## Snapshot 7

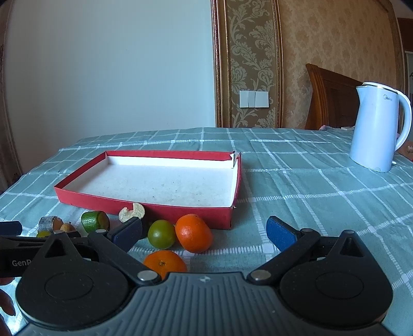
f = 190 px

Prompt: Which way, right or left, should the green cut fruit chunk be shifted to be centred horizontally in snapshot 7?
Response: right

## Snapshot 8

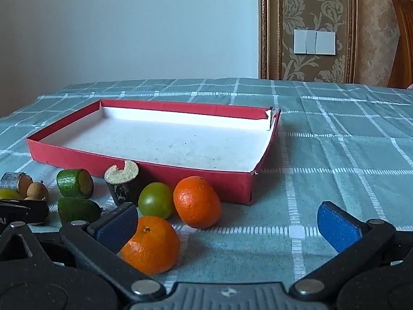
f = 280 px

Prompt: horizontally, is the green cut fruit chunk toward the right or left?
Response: left

